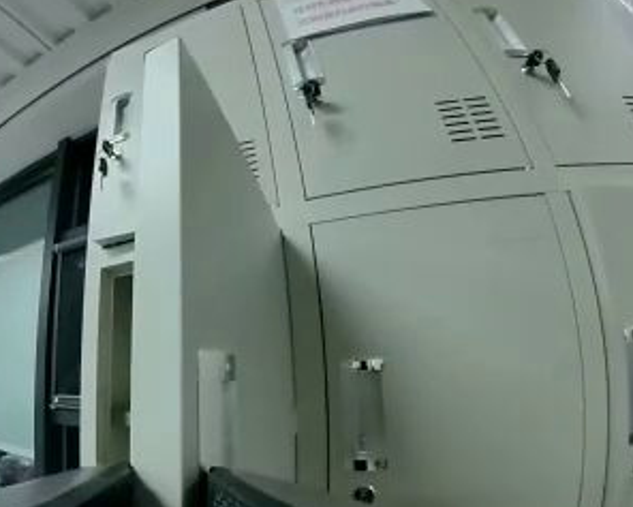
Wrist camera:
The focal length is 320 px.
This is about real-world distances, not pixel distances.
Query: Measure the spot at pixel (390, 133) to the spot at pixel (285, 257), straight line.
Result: 192mm
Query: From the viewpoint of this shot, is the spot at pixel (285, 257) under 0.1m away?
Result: No
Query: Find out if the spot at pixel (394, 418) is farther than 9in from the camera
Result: Yes
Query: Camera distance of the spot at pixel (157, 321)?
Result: 99mm
